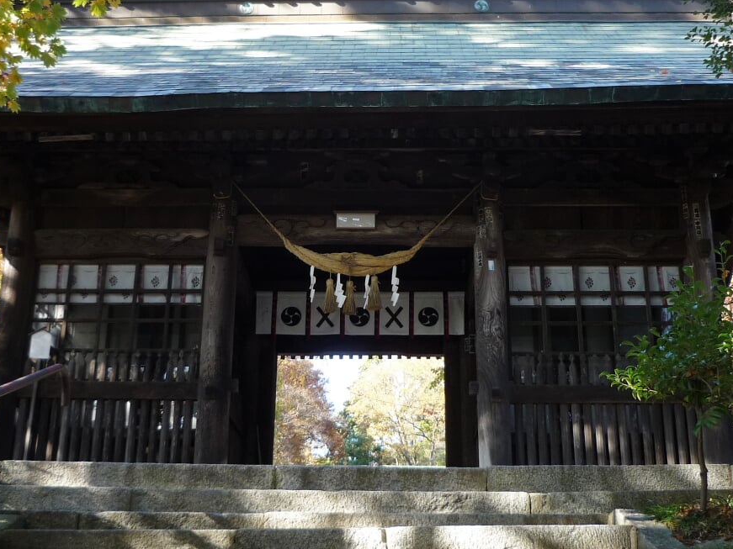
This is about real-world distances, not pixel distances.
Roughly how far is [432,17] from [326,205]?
568 centimetres

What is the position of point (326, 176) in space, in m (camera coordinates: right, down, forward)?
(-0.44, -1.09, 9.82)

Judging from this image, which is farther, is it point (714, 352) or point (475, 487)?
point (475, 487)

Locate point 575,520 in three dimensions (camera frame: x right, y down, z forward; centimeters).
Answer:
(140, 165, 598)

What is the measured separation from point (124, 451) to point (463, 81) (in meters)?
5.14

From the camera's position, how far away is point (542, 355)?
9.18 meters

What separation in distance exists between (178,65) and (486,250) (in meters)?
4.55

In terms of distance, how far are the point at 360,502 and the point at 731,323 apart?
2770mm

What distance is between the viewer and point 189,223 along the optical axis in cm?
971

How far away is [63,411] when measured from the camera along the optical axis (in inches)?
341

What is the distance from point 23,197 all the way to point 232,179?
2290mm

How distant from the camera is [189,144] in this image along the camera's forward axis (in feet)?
29.6

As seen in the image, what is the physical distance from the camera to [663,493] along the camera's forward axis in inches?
251

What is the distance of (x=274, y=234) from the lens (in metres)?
9.56

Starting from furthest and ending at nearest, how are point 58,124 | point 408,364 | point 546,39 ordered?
1. point 408,364
2. point 546,39
3. point 58,124

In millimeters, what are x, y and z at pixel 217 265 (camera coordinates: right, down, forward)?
(-1572, -98, 9226)

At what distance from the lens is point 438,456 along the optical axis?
35121mm

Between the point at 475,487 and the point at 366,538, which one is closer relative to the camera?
the point at 366,538

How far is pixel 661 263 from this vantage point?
958cm

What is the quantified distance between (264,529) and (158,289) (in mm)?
4572

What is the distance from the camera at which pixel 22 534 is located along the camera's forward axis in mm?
5433

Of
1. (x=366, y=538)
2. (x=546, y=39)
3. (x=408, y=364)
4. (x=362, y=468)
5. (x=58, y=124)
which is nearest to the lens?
(x=366, y=538)

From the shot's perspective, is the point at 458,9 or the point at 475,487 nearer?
the point at 475,487
